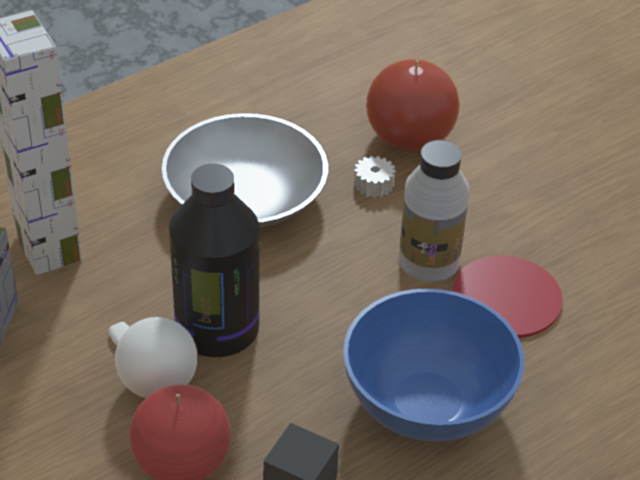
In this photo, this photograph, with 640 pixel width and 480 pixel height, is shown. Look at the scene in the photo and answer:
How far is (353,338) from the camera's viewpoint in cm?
102.6

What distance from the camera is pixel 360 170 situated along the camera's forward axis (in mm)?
1198

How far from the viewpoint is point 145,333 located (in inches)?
39.58

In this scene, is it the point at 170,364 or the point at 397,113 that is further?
the point at 397,113

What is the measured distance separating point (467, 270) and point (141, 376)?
0.935 feet

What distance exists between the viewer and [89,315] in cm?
109.5

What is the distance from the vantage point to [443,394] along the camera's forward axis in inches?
41.08

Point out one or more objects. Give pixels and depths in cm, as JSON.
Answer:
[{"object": "bottle", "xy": [216, 264], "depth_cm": 100.0}]

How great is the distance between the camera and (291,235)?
1.16 metres

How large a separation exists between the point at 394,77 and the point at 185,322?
0.969ft

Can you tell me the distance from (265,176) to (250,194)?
0.085 ft

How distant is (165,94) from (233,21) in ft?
4.04

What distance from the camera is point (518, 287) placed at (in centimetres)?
112.4

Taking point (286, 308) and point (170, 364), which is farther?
point (286, 308)

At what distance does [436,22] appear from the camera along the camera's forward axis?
138.3cm

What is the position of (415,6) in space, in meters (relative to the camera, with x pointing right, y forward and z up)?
(0.093, 1.401, 0.228)

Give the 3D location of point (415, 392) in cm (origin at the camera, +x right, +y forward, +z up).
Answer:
(6.9, 104.4, -11.1)
